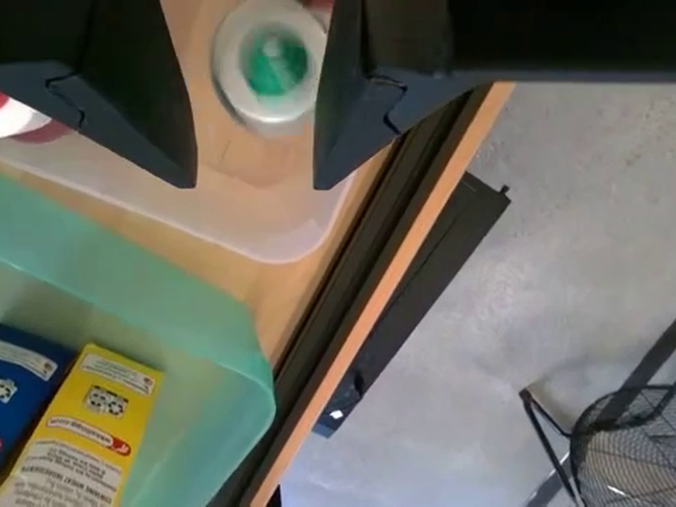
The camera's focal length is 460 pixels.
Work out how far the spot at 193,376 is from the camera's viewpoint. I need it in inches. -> I'd say 9.4in.
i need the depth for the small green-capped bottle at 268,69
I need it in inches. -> Roughly 6.7in from the viewpoint.
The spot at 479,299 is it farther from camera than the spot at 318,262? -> Yes
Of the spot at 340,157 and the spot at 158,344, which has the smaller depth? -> The spot at 340,157, it seems.
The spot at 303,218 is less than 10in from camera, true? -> Yes
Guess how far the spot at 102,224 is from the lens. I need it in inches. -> About 8.0in from the camera.
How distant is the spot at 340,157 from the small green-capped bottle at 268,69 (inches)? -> The distance is about 4.0in.
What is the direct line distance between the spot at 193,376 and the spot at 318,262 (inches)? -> It's about 3.6in.
